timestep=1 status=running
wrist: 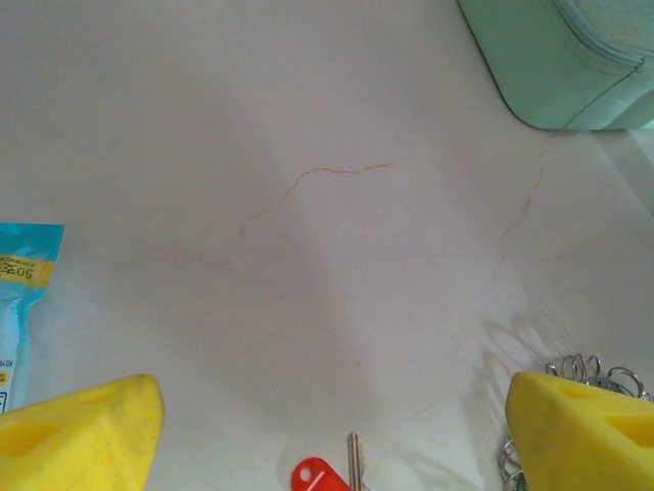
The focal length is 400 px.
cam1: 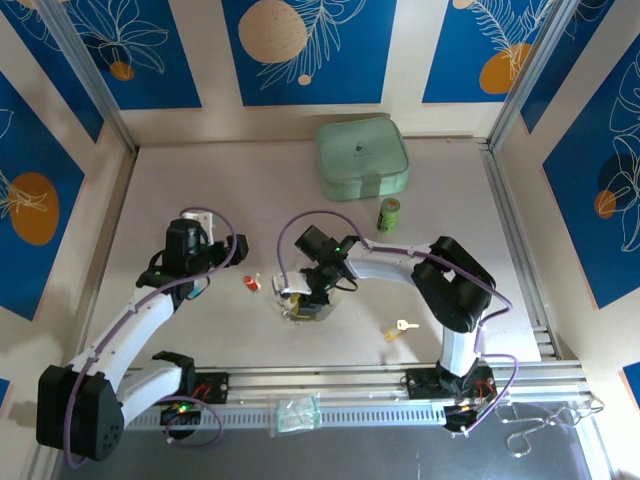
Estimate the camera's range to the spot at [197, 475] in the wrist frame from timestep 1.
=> About 190 millimetres.
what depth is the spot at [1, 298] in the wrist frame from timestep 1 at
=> About 177 millimetres.
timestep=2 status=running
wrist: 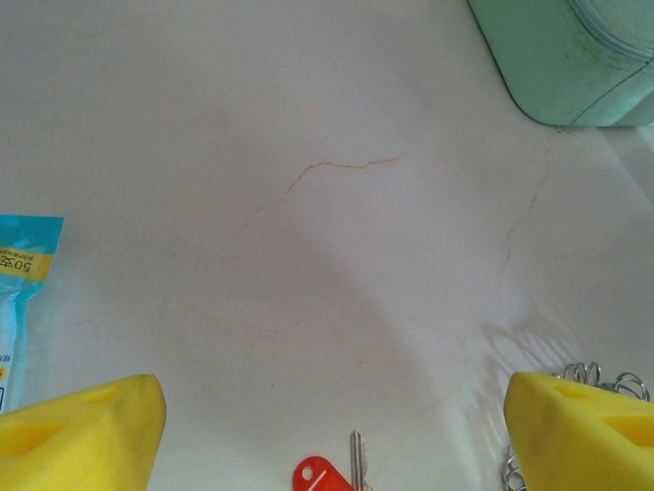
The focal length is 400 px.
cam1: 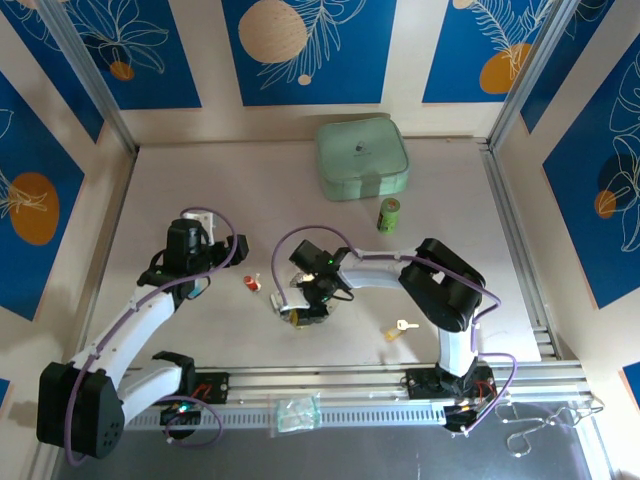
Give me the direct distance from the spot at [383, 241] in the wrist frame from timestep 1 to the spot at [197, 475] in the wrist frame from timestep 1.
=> About 171 millimetres.
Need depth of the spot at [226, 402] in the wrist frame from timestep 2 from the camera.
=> About 202 millimetres.
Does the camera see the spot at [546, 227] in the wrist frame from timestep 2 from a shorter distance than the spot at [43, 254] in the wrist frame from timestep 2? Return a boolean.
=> False
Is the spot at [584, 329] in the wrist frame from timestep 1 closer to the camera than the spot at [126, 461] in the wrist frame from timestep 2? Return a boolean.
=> False
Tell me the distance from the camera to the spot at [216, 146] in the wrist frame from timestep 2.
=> About 253 millimetres.
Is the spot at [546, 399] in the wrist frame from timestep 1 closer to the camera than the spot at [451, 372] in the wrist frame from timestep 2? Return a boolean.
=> True
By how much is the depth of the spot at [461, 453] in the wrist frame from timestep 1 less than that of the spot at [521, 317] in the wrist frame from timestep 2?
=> 44 millimetres.
